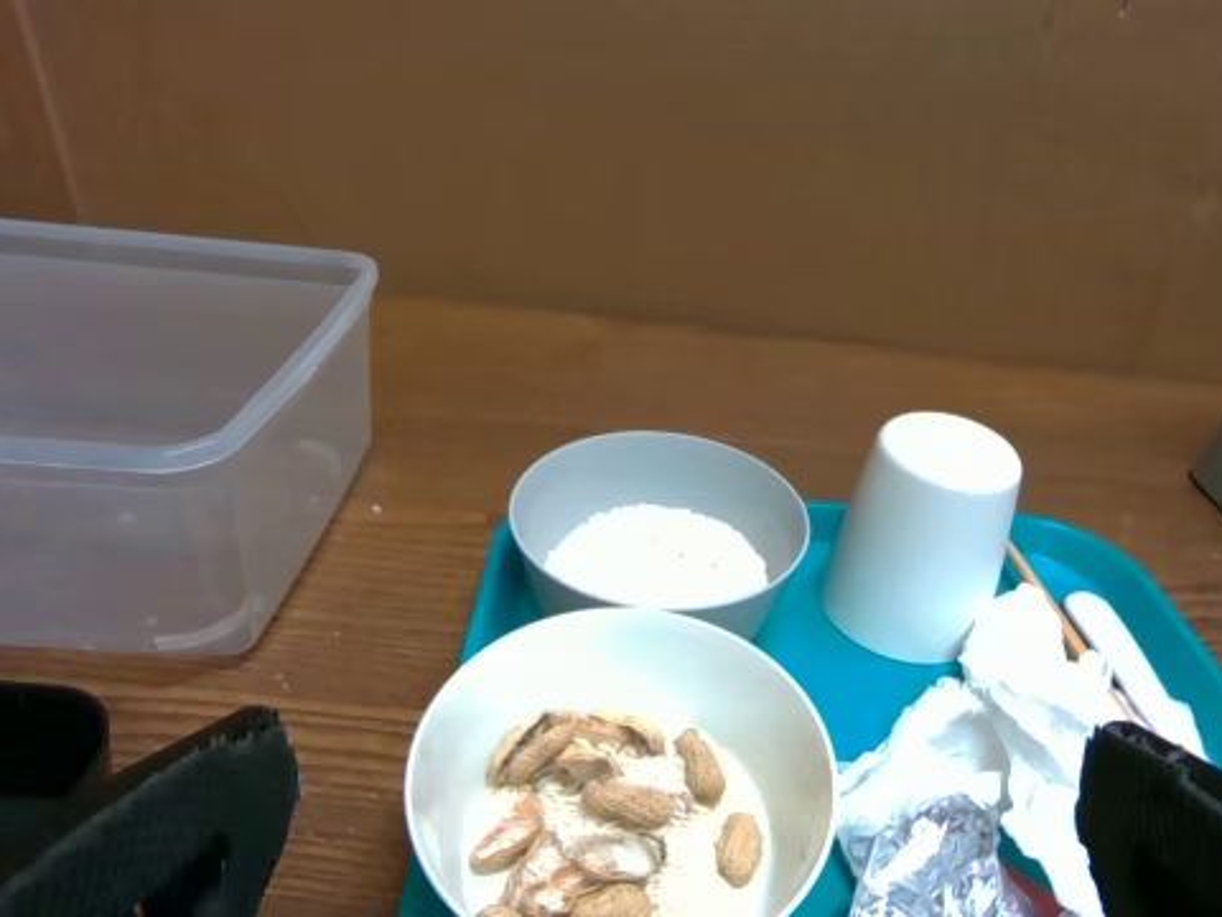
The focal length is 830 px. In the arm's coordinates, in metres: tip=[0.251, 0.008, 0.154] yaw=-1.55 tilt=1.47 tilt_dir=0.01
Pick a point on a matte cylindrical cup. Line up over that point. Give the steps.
Matte cylindrical cup: at (910, 587)
Spot straight below the gripper: below the picture
Error right in the picture ≈ 0.101 m
Error up in the picture ≈ 0.187 m
Picture right, in the arm's axes = (cos(yaw), sin(yaw)) = (cos(-1.55), sin(-1.55)) = (0.021, -1.000)
Picture up, in the arm's axes = (-sin(yaw), cos(yaw)) = (1.000, 0.021)
Move = error right × picture right + error up × picture up = 0.101 × (0.021, -1.000) + 0.187 × (1.000, 0.021) = (0.189, -0.097) m
New position = tip + move = (0.251, 0.008) + (0.189, -0.097) = (0.440, -0.089) m
Distance to move = √(0.189² + (-0.097)²) = 0.212 m
Lined up before moving (within 0.02 m)? 0.212 ≥ 0.02, so no
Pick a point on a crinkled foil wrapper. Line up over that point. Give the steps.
Crinkled foil wrapper: at (933, 869)
Spot straight below the gripper: below the picture
Error right in the picture ≈ 0.086 m
Error up in the picture ≈ 0.074 m
Picture right, in the arm's axes = (cos(yaw), sin(yaw)) = (cos(-1.55), sin(-1.55)) = (0.021, -1.000)
Picture up, in the arm's axes = (-sin(yaw), cos(yaw)) = (1.000, 0.021)
Move = error right × picture right + error up × picture up = 0.086 × (0.021, -1.000) + 0.074 × (1.000, 0.021) = (0.076, -0.084) m
New position = tip + move = (0.251, 0.008) + (0.076, -0.084) = (0.327, -0.076) m
Distance to move = √(0.076² + (-0.084)²) = 0.113 m
Lined up before moving (within 0.02 m)? 0.113 ≥ 0.02, so no
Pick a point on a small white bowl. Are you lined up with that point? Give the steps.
Small white bowl: at (632, 661)
Spot straight below the gripper: below the picture
Error right in the picture ≈ -0.004 m
Error up in the picture ≈ 0.141 m
Picture right, in the arm's axes = (cos(yaw), sin(yaw)) = (cos(-1.55), sin(-1.55)) = (0.021, -1.000)
Picture up, in the arm's axes = (-sin(yaw), cos(yaw)) = (1.000, 0.021)
Move = error right × picture right + error up × picture up = -0.004 × (0.021, -1.000) + 0.141 × (1.000, 0.021) = (0.141, 0.007) m
New position = tip + move = (0.251, 0.008) + (0.141, 0.007) = (0.392, 0.015) m
Distance to move = √(0.141² + 0.007²) = 0.141 m
Lined up (within 0.02 m)? 0.141 ≥ 0.02, so no
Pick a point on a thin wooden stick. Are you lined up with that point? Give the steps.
Thin wooden stick: at (1029, 576)
Spot straight below the gripper: below the picture
Error right in the picture ≈ 0.169 m
Error up in the picture ≈ 0.225 m
Picture right, in the arm's axes = (cos(yaw), sin(yaw)) = (cos(-1.55), sin(-1.55)) = (0.021, -1.000)
Picture up, in the arm's axes = (-sin(yaw), cos(yaw)) = (1.000, 0.021)
Move = error right × picture right + error up × picture up = 0.169 × (0.021, -1.000) + 0.225 × (1.000, 0.021) = (0.229, -0.164) m
New position = tip + move = (0.251, 0.008) + (0.229, -0.164) = (0.480, -0.156) m
Distance to move = √(0.229² + (-0.164)²) = 0.282 m
Lined up (within 0.02 m)? 0.282 ≥ 0.02, so no
